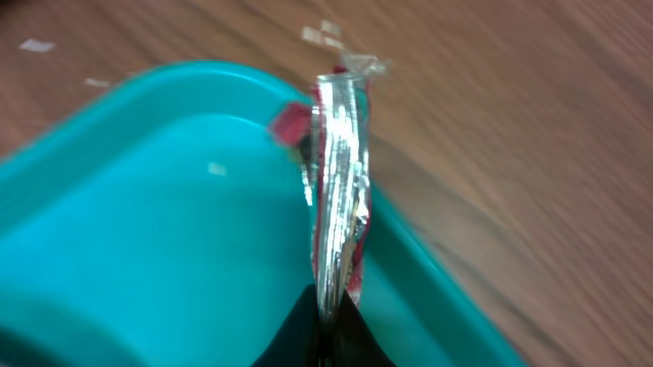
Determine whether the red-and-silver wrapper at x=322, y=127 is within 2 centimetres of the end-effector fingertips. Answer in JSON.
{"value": false}
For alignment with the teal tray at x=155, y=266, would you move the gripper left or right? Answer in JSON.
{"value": "left"}
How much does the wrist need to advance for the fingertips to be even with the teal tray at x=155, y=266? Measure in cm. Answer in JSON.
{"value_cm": 2.5}
